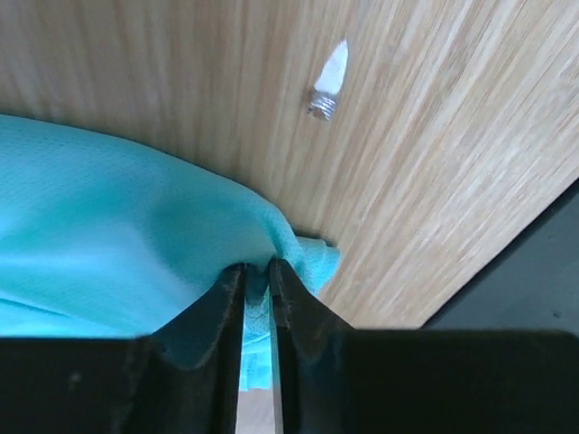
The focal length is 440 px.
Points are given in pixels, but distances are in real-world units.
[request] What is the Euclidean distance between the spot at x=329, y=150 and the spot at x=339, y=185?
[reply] 18mm
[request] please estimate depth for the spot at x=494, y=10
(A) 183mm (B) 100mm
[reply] (B) 100mm
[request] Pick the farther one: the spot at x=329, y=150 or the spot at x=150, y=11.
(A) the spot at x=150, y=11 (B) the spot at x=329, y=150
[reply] (B) the spot at x=329, y=150
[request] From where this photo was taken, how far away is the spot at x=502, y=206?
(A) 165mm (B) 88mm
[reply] (A) 165mm
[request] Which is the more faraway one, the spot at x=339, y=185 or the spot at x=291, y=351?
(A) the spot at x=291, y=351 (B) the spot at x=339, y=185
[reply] (B) the spot at x=339, y=185
